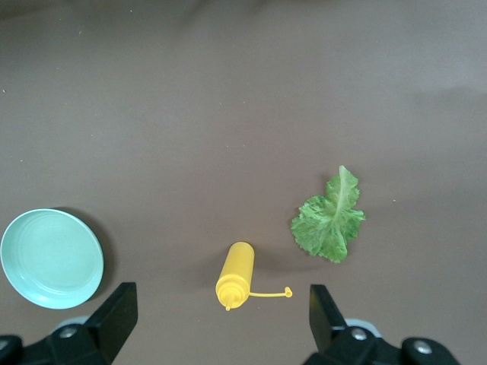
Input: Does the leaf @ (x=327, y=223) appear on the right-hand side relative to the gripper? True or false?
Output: true
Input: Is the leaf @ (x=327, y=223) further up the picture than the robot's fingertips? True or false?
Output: true
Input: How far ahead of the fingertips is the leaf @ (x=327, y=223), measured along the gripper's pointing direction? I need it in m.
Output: 0.338 metres
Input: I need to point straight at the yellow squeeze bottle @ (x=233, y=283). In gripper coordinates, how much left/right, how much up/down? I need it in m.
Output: left by 0.003 metres; down by 0.102 metres
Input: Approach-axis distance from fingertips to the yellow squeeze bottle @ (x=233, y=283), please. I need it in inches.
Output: 8.8 inches
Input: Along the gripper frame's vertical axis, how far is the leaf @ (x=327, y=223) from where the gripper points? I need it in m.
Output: down by 0.049 metres
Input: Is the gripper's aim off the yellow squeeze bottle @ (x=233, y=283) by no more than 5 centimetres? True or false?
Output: false
